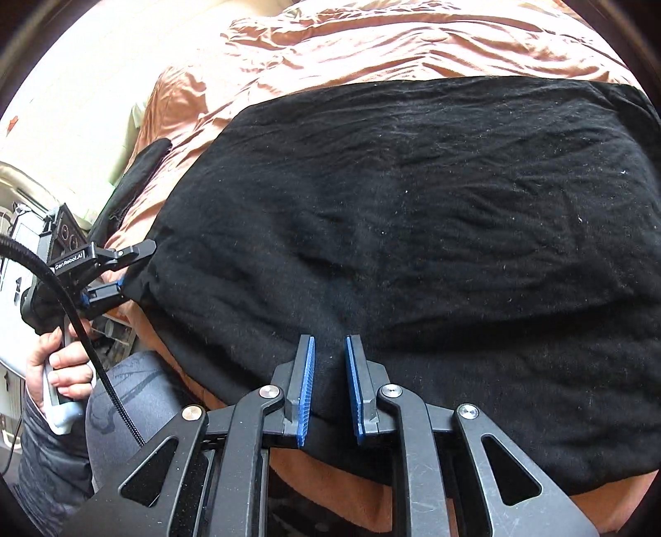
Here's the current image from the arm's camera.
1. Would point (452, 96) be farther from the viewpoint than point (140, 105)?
Nope.
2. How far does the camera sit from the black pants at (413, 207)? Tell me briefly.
It's 127 mm away.
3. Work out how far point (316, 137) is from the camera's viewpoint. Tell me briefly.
171 mm or so.
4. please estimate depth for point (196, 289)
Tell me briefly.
Approximately 153 mm.
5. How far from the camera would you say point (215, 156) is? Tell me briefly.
Somewhere near 211 mm.
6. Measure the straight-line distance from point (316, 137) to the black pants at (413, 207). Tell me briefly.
About 96 mm, straight-line.
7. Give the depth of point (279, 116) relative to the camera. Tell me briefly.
Point (279, 116) sits about 198 mm away.
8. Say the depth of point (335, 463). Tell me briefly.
Approximately 91 mm.
